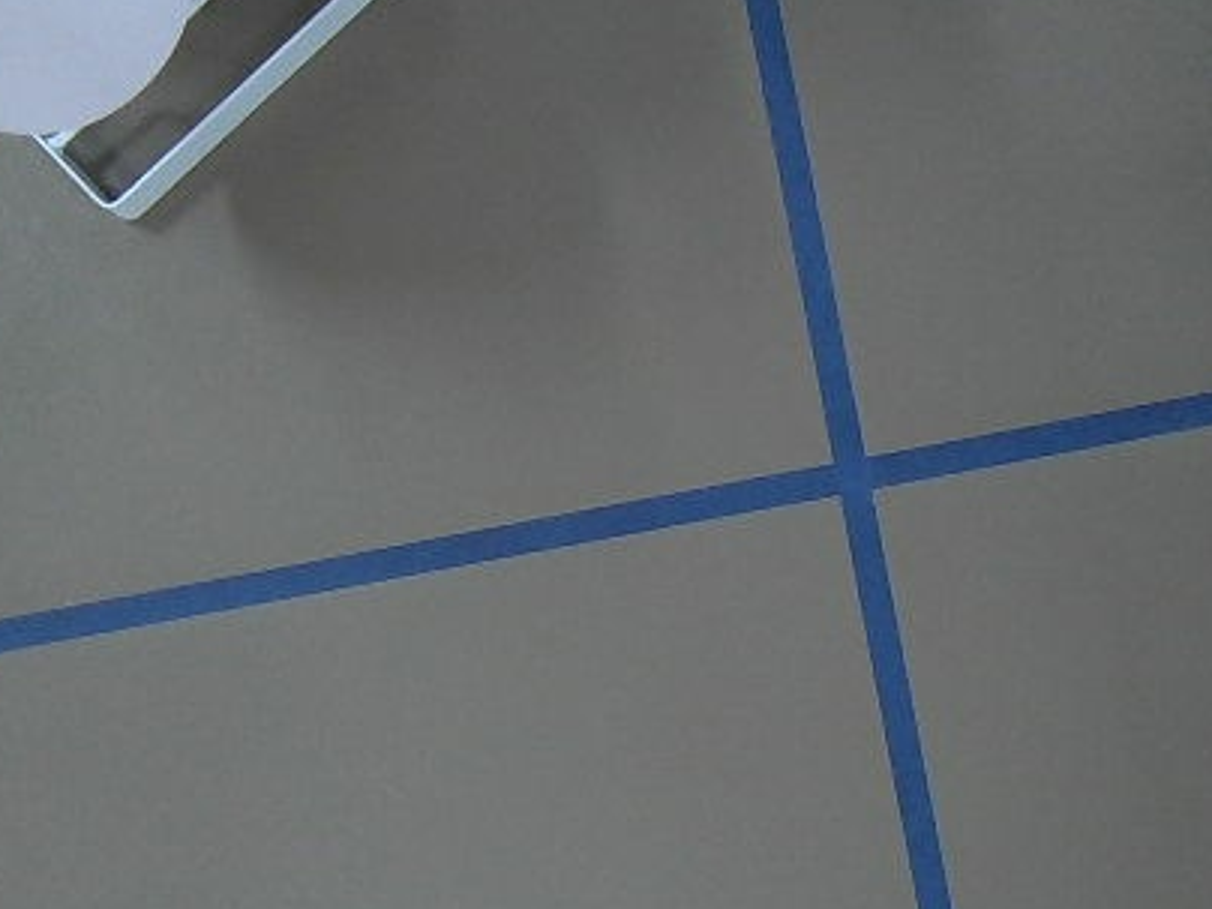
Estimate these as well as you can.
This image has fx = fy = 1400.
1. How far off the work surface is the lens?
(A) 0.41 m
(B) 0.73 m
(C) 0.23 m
A
